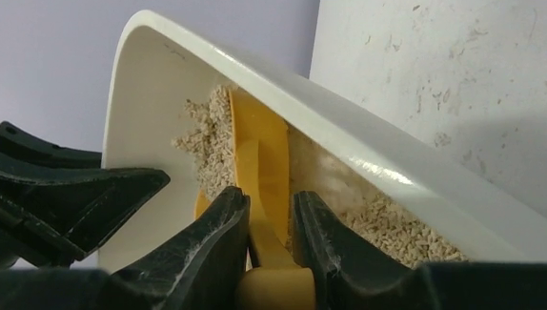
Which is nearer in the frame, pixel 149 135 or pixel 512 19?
pixel 512 19

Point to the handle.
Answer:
[265,225]

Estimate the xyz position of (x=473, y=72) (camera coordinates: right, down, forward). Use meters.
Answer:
(0.133, -0.055, 0.270)

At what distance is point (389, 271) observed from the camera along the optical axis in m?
0.07

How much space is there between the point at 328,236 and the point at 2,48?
0.80m

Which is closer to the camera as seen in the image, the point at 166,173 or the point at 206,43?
the point at 206,43

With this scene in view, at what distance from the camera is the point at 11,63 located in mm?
713

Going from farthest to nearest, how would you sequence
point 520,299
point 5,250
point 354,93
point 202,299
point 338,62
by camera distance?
1. point 338,62
2. point 354,93
3. point 5,250
4. point 202,299
5. point 520,299

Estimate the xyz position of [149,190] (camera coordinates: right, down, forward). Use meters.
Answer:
(-0.091, 0.026, 0.305)

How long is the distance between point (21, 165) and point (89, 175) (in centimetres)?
4.2

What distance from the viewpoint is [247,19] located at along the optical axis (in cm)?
77.4

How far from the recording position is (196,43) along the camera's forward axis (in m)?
0.17

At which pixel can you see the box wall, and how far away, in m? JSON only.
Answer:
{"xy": [376, 163], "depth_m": 0.104}

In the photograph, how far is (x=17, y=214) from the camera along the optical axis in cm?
27.2

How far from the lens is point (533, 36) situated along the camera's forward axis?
0.22m

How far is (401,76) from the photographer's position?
0.38 meters

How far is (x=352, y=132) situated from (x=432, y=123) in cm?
22.0

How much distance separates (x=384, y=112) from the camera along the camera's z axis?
40.4 cm

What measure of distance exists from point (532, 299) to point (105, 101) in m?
0.79
